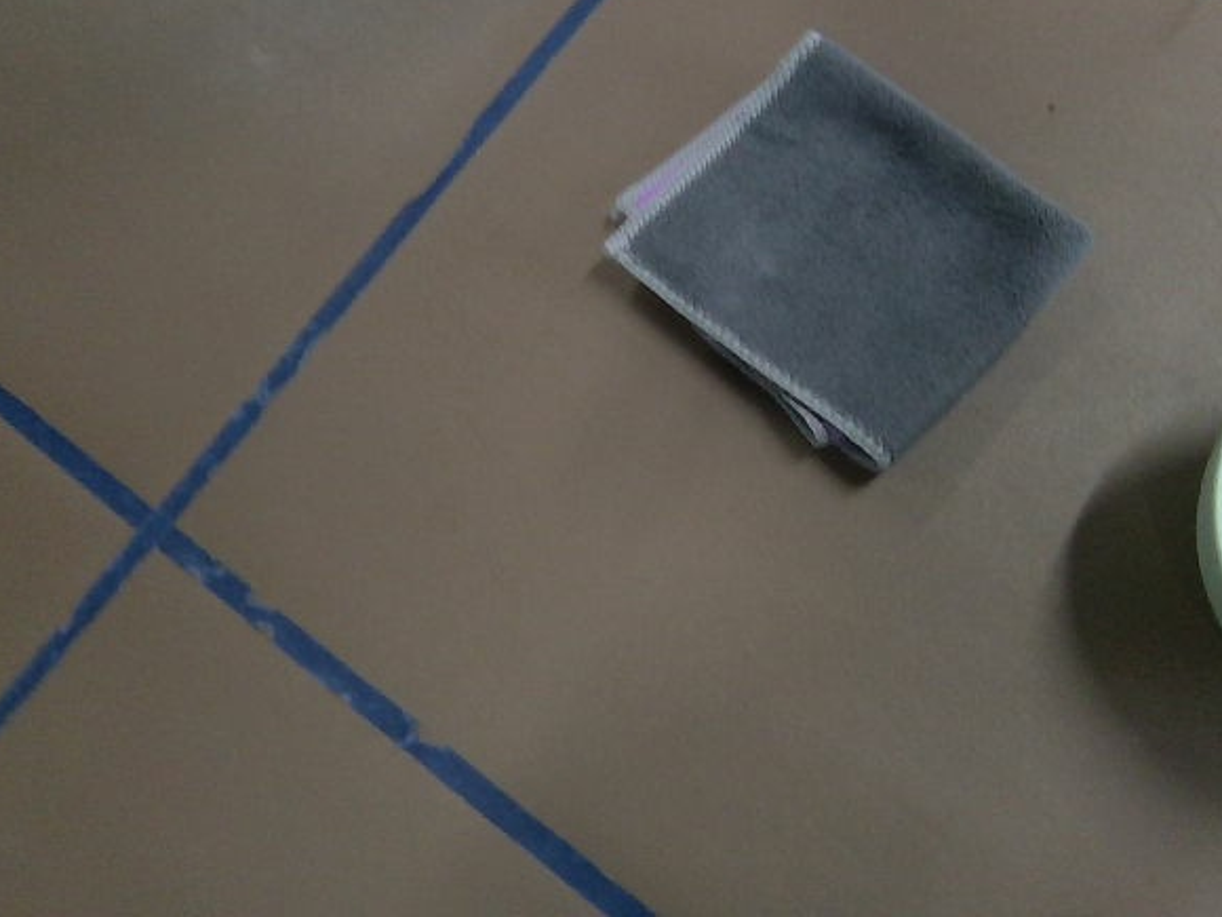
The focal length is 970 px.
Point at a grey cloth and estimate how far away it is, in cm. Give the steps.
Position in the image: (850, 245)
Edge pixels: (716, 123), (985, 369)
Apparent span = √((985 − 716)² + (369 − 123)²) = 365 px
Actual span ≈ 13.0 cm
Depth = focal length × actual span ÷ apparent span = 970 × 13.0 ÷ 365 = 34.5 cm
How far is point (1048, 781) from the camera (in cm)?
29.6
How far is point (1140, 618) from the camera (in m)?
0.305
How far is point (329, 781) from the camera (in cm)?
31.6
